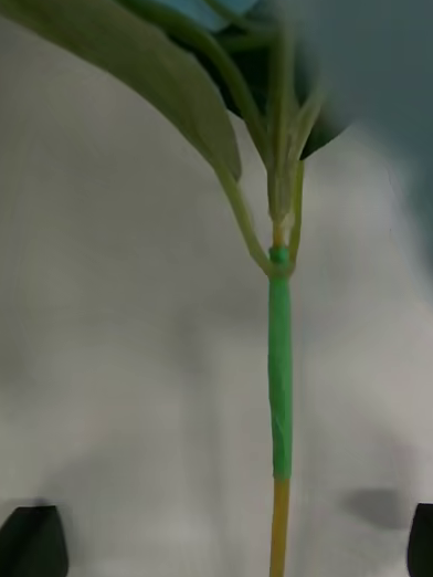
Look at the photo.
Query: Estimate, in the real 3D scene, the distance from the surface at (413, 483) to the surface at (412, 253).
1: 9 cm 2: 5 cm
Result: 2
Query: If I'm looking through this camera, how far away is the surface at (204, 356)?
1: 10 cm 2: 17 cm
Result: 1
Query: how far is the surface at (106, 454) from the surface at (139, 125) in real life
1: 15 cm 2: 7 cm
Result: 2
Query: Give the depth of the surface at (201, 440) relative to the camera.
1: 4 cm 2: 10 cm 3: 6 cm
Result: 2
